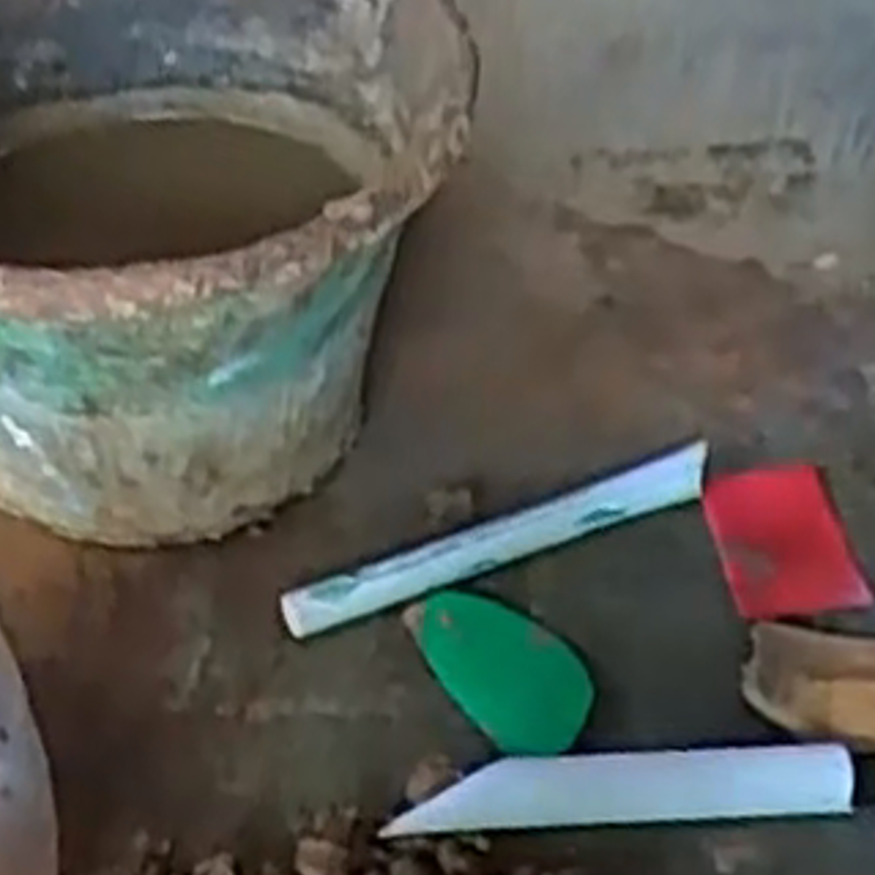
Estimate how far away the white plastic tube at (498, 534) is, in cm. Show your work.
Edge pixels: (283, 622), (704, 467)
True size ≈ 16.7 cm
Size in the image = √((704 - 283)² + (622 - 467)²) = 449 px
Focal length ≈ 1870 px
Depth = focal length × true size / size in the image = 1870 × 16.7 / 449 = 69.6 cm
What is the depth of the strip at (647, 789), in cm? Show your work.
Edge pixels: (400, 813), (855, 789)
True size ≈ 14.5 cm
Size in the image = √((855 - 400)² + (813 - 789)²) = 456 px
Depth = focal length × true size / size in the image = 1870 × 14.5 / 456 = 59.5 cm
